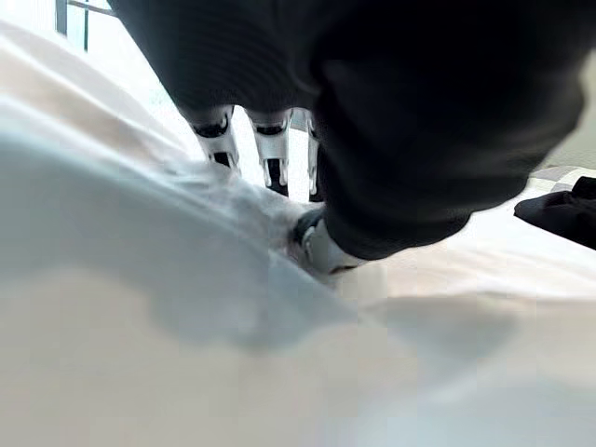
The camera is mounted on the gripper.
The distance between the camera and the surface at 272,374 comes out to 3.1 inches.
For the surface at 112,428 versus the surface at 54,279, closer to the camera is the surface at 112,428.
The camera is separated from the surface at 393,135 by 2.0 inches.
